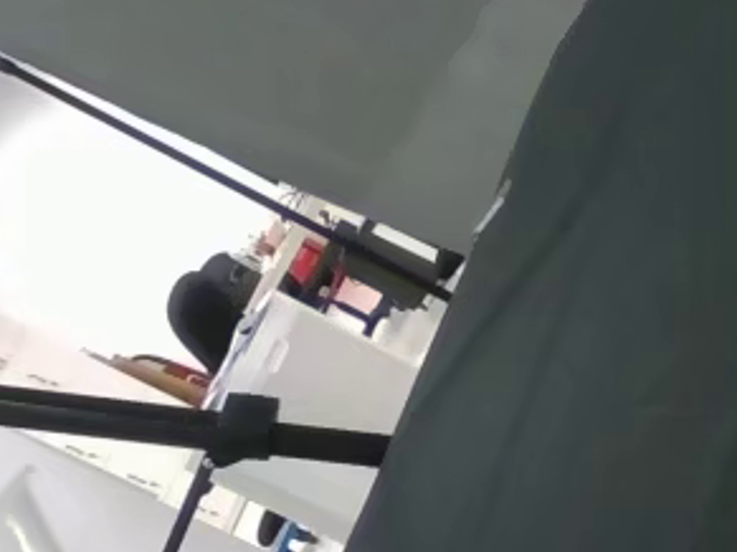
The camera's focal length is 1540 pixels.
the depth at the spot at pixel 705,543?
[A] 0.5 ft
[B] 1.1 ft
B

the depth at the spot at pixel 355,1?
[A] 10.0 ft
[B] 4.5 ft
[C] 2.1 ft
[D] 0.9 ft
B

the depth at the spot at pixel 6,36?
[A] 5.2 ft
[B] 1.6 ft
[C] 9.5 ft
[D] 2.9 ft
A

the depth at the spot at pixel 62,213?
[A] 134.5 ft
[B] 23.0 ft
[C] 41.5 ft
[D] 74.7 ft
B

